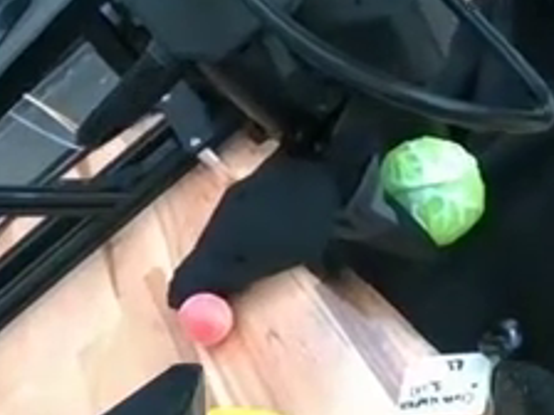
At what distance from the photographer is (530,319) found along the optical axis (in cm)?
38.2

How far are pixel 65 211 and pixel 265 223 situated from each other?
0.780ft

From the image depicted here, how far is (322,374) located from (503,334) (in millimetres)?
113

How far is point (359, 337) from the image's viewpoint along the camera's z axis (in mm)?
452

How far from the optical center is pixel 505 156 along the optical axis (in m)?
0.462

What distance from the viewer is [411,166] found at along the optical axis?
413 millimetres

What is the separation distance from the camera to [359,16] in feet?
1.059

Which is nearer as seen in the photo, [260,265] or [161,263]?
[260,265]

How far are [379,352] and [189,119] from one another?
1.047ft

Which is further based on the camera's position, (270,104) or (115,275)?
(115,275)

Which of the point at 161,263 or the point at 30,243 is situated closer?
the point at 161,263

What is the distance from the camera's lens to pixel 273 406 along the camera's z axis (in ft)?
1.493

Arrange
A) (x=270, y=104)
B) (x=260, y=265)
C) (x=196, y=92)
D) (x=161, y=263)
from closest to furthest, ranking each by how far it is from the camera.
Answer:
(x=270, y=104) < (x=260, y=265) < (x=161, y=263) < (x=196, y=92)

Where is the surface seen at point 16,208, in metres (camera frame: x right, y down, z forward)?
(-0.213, 0.002, 0.659)

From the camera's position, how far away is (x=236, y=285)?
53.8 cm

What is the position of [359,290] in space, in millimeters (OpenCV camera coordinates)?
(50, 50, 476)

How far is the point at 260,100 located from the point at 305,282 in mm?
186

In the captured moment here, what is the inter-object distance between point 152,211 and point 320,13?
383 mm

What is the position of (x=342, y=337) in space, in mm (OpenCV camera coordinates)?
(38, 75, 460)

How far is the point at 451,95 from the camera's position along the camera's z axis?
19.66 inches

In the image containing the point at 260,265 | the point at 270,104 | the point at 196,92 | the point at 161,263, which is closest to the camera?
the point at 270,104

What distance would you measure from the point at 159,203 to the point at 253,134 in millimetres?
101

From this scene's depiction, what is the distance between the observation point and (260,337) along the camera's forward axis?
1.642 feet
